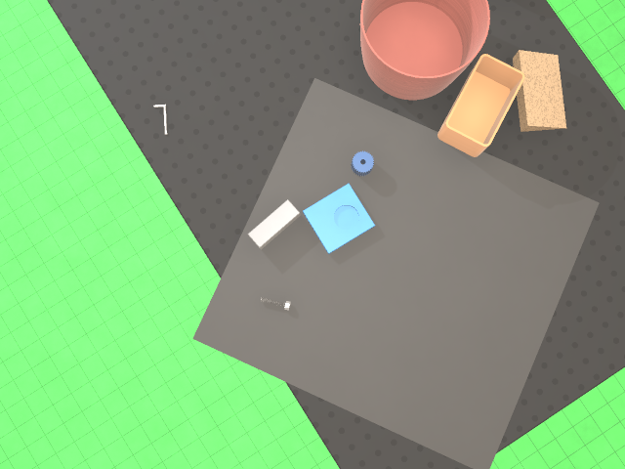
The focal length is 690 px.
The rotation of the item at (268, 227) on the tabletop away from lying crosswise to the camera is 41 deg.
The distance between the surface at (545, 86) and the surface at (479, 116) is 9 centimeters.
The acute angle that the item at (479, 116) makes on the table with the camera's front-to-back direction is 29 deg.
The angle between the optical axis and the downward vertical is 7 deg.
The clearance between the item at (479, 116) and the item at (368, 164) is 9 centimeters.
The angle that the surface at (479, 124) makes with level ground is 0 deg.
